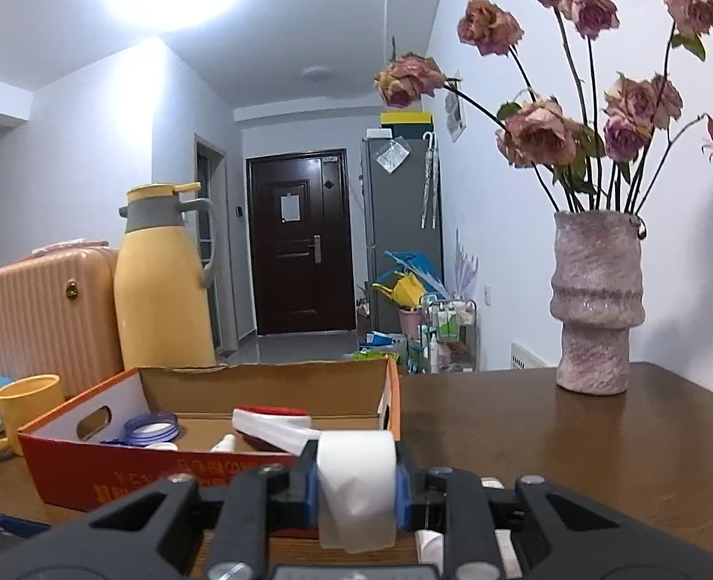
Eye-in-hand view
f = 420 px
Question: how much further back is the pink vase at pixel (x=597, y=305) compared to the white roll at pixel (x=357, y=486)
[millimetres] Answer in JSON.
Answer: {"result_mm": 361}

Question: How much extra distance from the camera does the spot at pixel (x=66, y=119) have compared with the spot at pixel (x=648, y=313)? [millimetres] Answer in JSON.
Answer: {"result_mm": 1960}

Question: Between the pink vase at pixel (x=597, y=305) and the spot at pixel (x=38, y=346), how far is it? [millimetres] Answer in JSON.
Answer: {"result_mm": 807}

Question: is the spot at pixel (x=38, y=346) behind the spot at pixel (x=486, y=448) depth-wise
Answer in JSON.
Answer: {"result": true}

Question: How far is the spot at pixel (x=359, y=104) from me, looking through this camera? [millimetres] Answer in JSON.
Answer: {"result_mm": 4514}

Question: What is the depth value of the spot at pixel (x=200, y=59)? [millimetres] Answer in JSON.
Answer: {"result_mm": 3127}

Question: Guess how far the spot at pixel (x=452, y=355) is from the lens. [millimetres] Answer in JSON.
Answer: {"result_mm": 2083}

Question: Based on this photo, what's the distance between the spot at pixel (x=486, y=448) and the white roll at pixel (x=357, y=486)? [millimetres] Answer in JSON.
Answer: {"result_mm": 316}

